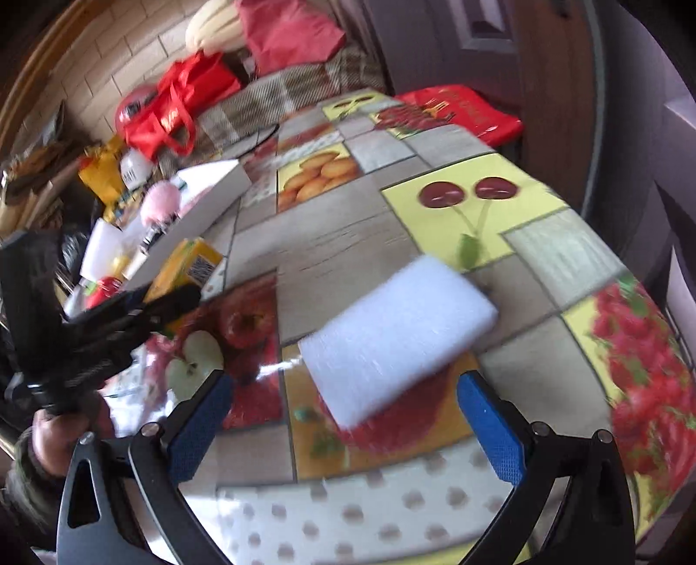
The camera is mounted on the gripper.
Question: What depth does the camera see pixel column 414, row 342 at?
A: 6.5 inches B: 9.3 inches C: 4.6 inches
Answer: C

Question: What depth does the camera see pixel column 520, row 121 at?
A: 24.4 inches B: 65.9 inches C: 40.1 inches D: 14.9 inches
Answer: D

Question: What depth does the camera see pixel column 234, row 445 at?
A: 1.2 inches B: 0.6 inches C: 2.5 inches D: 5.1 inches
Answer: D

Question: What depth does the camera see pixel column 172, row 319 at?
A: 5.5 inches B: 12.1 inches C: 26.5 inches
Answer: A

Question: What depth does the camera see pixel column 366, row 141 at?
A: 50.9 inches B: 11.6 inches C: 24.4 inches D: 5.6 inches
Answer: B

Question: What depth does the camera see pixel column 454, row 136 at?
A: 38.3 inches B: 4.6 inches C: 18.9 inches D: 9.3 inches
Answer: D

